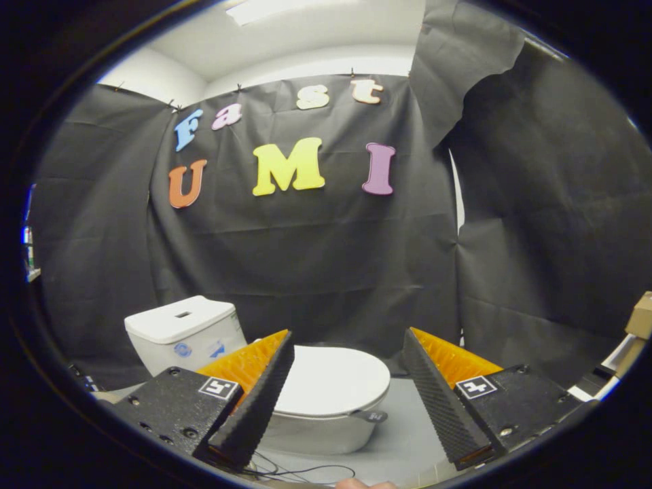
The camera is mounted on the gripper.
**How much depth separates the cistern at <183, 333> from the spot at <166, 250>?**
72.6 centimetres

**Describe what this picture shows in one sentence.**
A gripper with two black and orange fingers is in front of a white toilet, in a space hung with black sheeting that has colourful letters on it.

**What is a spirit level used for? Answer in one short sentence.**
It is used to check whether a surface is level or upright.

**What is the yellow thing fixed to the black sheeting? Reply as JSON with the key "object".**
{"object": "letter M"}

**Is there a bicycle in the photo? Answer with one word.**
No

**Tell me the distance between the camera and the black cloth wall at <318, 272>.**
112.5 centimetres

